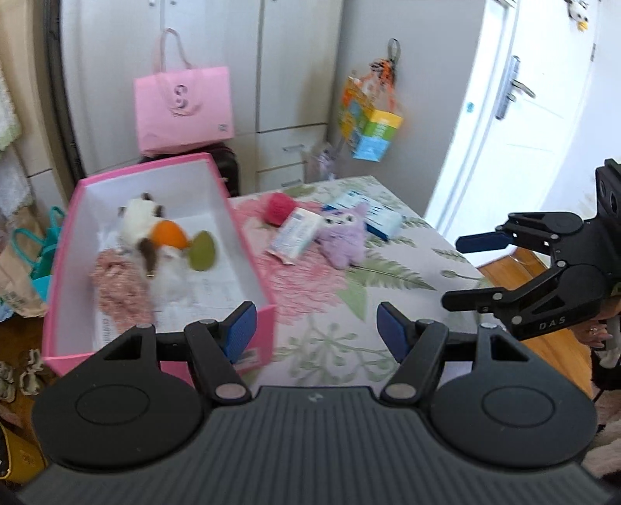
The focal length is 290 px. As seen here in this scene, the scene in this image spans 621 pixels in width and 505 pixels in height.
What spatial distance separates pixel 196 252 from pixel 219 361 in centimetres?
30.6

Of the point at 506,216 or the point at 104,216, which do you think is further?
the point at 506,216

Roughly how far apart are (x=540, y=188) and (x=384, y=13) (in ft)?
3.675

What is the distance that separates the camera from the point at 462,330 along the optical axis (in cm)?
33.8

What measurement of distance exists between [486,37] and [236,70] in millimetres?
817

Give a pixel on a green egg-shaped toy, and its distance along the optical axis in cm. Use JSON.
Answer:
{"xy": [202, 251], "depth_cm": 35.4}

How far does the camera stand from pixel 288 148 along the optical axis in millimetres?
1233

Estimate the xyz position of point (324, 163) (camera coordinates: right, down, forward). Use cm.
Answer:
(4.9, -33.9, 125.8)

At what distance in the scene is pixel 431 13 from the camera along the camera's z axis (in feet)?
1.975

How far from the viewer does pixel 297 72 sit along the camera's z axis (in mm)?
1009

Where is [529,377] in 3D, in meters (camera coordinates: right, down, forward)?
(0.056, 0.035, 0.052)

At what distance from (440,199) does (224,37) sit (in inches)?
35.68

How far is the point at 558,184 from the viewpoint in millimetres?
1120

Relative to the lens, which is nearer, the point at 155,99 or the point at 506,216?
the point at 155,99

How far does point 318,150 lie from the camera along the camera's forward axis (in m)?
1.291

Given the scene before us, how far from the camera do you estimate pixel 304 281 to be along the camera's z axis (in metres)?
0.378

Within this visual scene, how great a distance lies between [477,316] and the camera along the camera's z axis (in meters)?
0.358

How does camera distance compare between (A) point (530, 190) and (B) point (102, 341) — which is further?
(A) point (530, 190)
